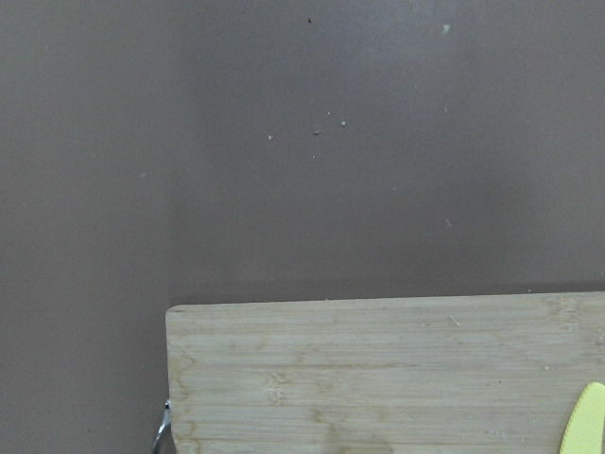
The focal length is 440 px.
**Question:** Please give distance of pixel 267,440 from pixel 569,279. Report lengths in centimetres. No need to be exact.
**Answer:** 22 cm.

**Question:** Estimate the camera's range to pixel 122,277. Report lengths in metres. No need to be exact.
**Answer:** 0.31 m.

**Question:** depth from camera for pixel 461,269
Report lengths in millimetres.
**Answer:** 281 mm.

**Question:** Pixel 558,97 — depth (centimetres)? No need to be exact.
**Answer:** 27 cm.

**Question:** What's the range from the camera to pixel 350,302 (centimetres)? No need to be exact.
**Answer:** 28 cm.

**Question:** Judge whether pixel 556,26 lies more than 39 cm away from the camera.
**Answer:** No.

